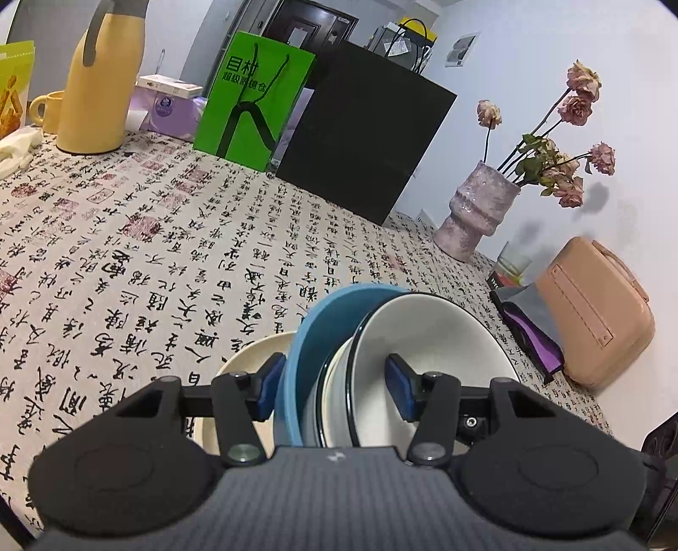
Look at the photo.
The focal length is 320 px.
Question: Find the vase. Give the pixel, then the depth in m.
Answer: (479, 208), 0.692m

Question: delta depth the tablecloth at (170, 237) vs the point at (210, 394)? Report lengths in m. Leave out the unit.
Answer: 0.258

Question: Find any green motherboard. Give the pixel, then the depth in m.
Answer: green motherboard not visible

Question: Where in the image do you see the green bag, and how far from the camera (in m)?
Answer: (250, 102), 0.562m

